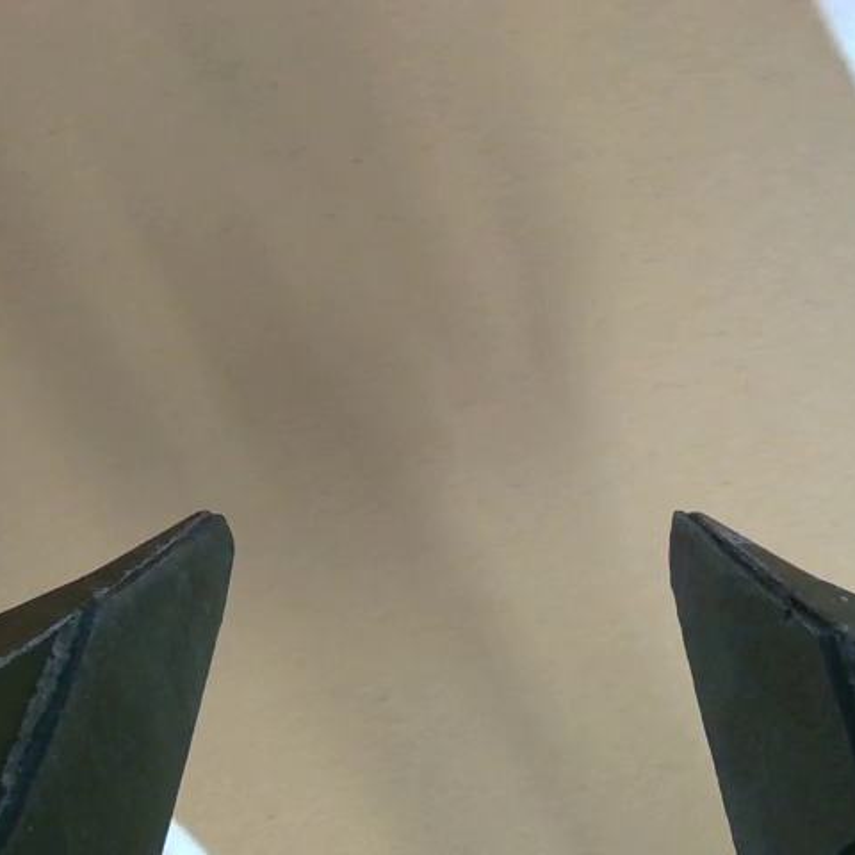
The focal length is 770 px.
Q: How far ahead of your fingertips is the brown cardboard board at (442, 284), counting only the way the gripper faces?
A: approximately 3.7 inches
